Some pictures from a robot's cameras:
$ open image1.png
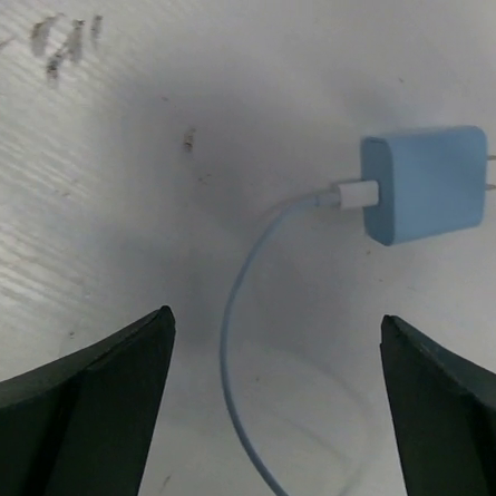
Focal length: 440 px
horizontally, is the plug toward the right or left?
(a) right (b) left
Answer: a
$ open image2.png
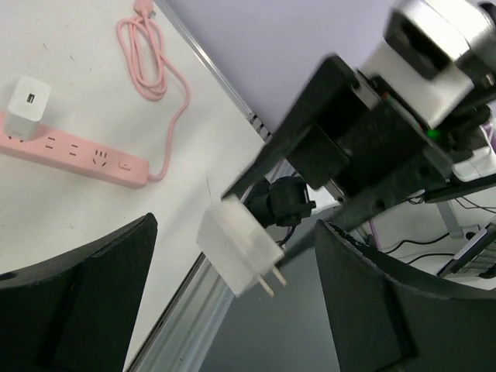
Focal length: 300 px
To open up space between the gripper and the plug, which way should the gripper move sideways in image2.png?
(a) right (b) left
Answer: a
